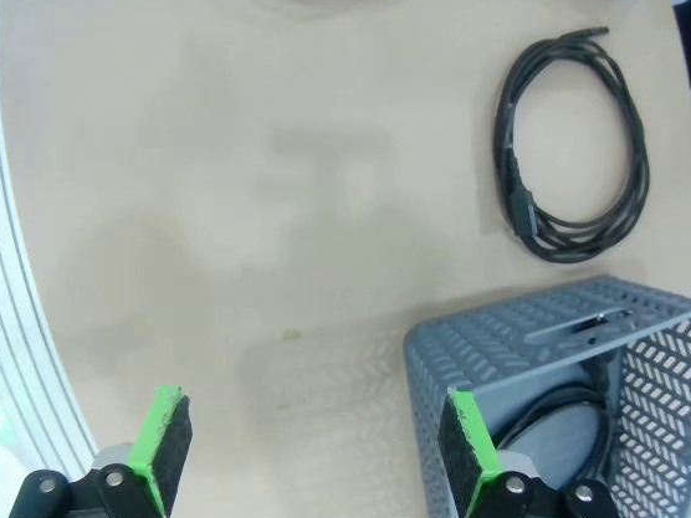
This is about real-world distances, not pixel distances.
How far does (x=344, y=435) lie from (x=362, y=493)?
6.1cm

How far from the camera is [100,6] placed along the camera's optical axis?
0.237 meters

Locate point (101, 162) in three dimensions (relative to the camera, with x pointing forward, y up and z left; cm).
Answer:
(26.0, 6.4, 15.7)

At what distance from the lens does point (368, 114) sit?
0.962 ft

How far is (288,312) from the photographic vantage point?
12.06 inches

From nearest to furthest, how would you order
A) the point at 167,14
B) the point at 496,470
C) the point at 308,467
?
the point at 496,470 → the point at 167,14 → the point at 308,467

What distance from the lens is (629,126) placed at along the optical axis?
0.915 ft

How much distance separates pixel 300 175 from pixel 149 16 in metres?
0.147

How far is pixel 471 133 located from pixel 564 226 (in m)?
0.092

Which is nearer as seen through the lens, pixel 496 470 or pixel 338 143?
pixel 496 470

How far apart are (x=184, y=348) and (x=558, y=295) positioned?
0.854 ft

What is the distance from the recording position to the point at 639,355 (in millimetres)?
311

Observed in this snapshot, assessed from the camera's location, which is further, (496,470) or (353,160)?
(353,160)

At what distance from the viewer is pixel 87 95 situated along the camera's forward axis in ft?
0.819

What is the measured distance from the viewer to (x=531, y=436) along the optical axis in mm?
323

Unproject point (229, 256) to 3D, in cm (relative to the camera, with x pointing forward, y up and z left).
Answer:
(28.7, 0.2, 7.5)

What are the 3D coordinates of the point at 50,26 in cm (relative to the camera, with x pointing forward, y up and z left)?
(23.6, 16.3, 20.2)

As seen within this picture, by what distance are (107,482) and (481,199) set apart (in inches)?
11.11

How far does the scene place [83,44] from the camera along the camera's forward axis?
0.242 meters

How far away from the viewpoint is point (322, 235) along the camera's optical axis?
300 millimetres

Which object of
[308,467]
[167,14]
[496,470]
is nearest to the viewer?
[496,470]

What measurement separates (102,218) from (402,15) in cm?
24.5

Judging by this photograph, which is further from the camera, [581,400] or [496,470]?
[581,400]
